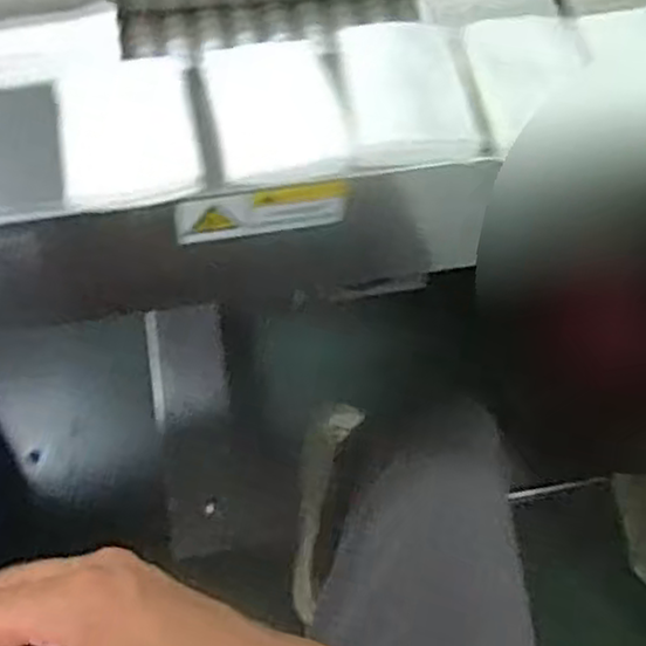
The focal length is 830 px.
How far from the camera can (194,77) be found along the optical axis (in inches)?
20.39

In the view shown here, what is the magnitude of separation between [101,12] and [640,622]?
3.696 feet

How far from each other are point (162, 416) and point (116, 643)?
2.966 feet

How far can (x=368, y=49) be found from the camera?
517 mm

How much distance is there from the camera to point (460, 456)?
2.298ft

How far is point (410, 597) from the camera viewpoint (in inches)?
26.10

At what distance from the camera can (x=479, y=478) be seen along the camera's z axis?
696mm

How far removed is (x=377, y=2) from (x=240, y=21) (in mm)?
113

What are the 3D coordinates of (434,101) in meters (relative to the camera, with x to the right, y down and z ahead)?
(0.069, -0.138, 0.506)

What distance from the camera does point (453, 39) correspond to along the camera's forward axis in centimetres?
53.4

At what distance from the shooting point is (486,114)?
50.8cm

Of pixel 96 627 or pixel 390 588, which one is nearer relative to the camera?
pixel 96 627

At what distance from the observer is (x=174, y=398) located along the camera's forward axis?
1.258m

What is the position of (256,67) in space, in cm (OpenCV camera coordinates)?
(-4.2, -16.3, 51.2)

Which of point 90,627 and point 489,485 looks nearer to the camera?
point 90,627

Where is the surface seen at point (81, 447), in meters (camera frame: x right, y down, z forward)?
(-0.380, 0.189, 1.331)

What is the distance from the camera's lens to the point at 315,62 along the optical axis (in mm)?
519

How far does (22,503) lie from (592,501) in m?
0.875

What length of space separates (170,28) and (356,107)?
208 mm

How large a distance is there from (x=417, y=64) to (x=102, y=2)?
0.245 meters
